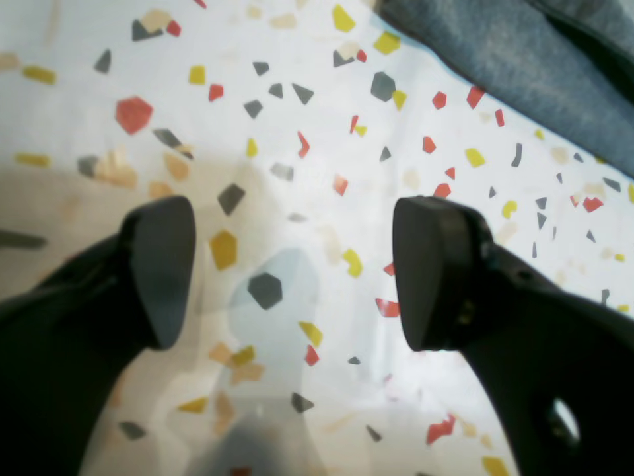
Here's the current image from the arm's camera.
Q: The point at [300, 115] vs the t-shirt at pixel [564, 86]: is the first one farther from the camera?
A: Nope
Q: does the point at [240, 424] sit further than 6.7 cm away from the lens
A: Yep
